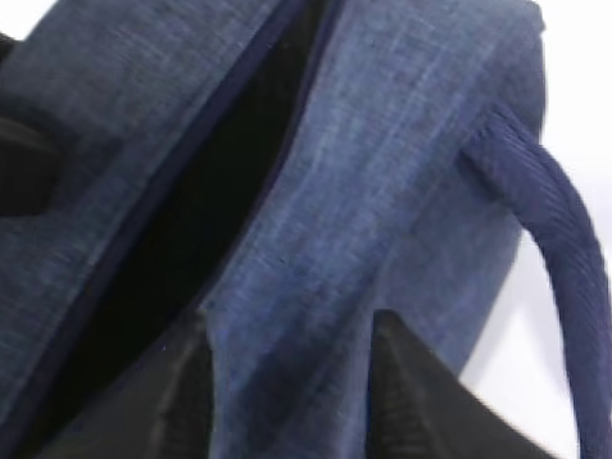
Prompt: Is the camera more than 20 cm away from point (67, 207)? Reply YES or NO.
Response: NO.

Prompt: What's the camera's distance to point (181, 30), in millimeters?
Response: Approx. 120 mm.

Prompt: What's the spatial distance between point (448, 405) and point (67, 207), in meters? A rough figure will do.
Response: Approx. 0.08 m.

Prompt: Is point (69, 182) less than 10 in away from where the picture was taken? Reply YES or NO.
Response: YES.

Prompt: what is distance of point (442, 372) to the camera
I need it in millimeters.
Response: Approx. 95 mm.

